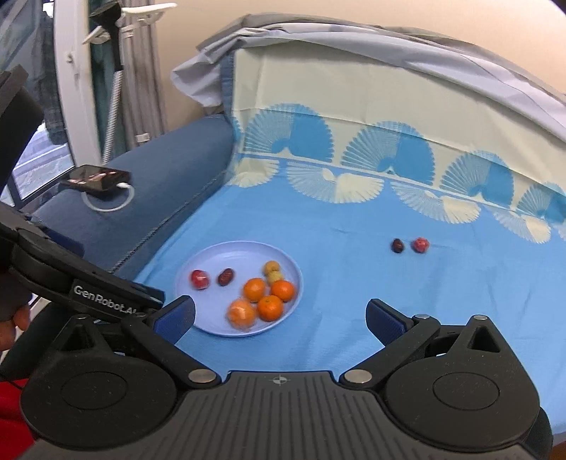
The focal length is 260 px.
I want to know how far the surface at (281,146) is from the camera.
747 millimetres.

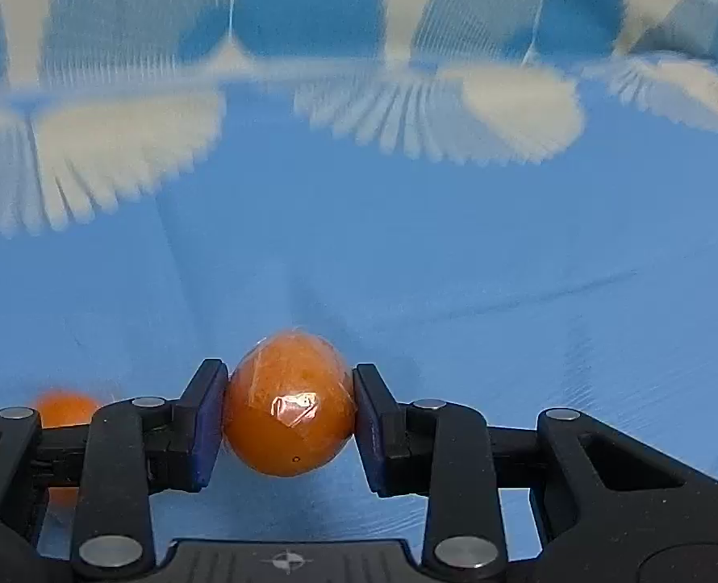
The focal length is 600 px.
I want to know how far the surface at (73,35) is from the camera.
366 millimetres.

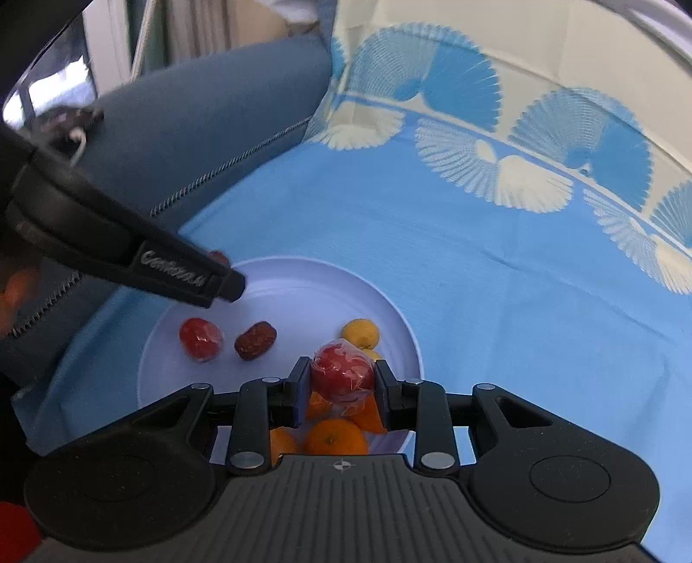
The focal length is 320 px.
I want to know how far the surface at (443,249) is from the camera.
327 millimetres.

